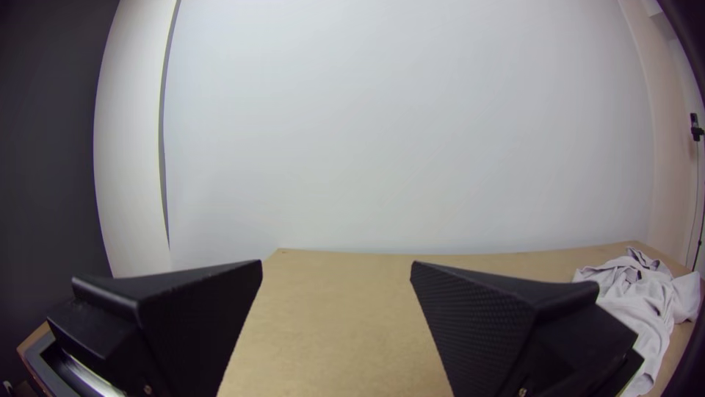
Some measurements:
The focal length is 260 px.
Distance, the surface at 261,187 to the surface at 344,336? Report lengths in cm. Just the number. 42.2
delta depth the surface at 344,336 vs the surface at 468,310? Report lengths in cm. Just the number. 22.7
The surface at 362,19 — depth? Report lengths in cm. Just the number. 50.0
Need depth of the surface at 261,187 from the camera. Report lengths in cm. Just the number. 60.4
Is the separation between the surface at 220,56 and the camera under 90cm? yes
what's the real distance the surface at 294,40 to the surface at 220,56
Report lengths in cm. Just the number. 22.1
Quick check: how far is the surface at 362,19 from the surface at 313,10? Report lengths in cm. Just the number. 13.0
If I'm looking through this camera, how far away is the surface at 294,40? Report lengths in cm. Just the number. 53.6
